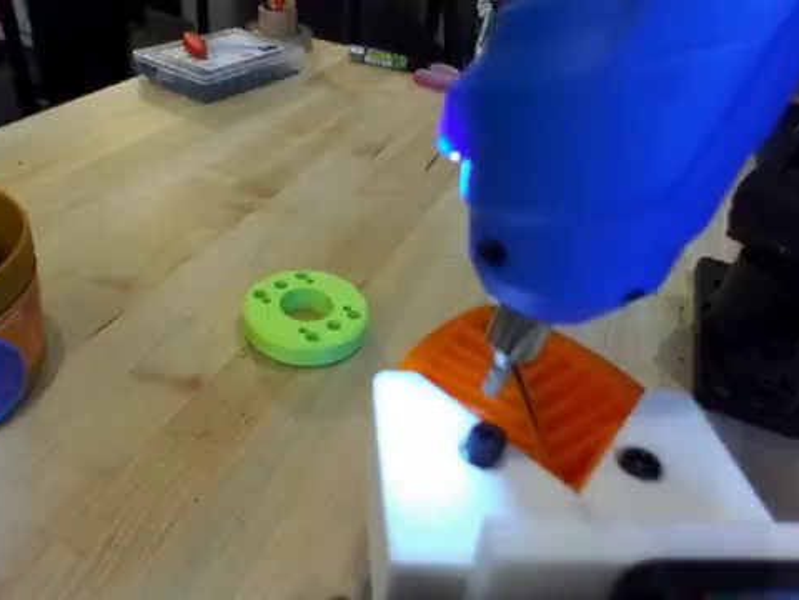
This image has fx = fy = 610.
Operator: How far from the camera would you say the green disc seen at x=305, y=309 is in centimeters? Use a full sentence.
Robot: The green disc seen at x=305, y=309 sits 44.1 centimeters from the camera.
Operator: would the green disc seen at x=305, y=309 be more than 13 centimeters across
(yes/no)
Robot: no
